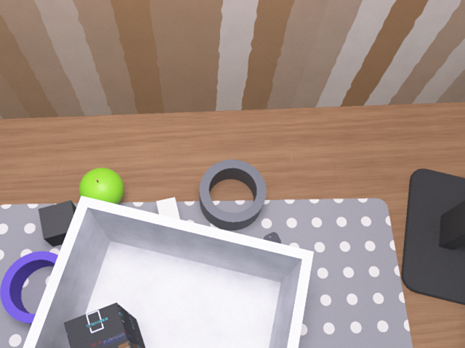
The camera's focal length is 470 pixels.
From where this photo was taken, how far away is the cube seen at (x=57, y=222), in metres? Answer: 0.701
What's the extra depth of the spot at pixel (x=248, y=53) beyond the spot at pixel (x=292, y=283), in metres? Answer: 0.346
Give me the direct distance from the spot at pixel (x=275, y=283) to the cube seen at (x=57, y=222). Use metres. Answer: 0.346
Give me the range from the camera to the spot at pixel (x=275, y=283). Use metres. Answer: 0.732
How far off is the spot at pixel (x=409, y=223) from the spot at pixel (x=248, y=53), in metres? Answer: 0.459
How far into the scene is the spot at pixel (x=377, y=271), counting from the camera, in metres? Answer: 0.753
what is distance of the spot at pixel (x=409, y=223) to the camera
Use metres. Answer: 0.781
If you measured straight from the spot at pixel (x=292, y=283) to the spot at pixel (x=106, y=253) with a ruler, what would you get, in metres? Answer: 0.301
